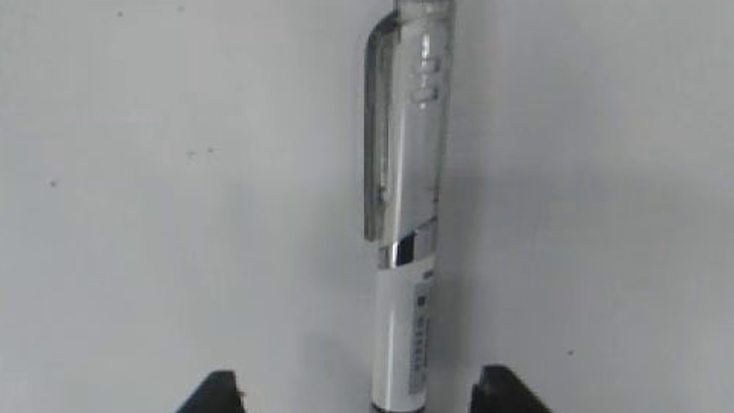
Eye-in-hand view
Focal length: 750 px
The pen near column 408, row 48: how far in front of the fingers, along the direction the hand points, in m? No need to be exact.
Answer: 0.04m
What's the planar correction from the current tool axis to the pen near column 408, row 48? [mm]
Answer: 11mm right and 48mm up
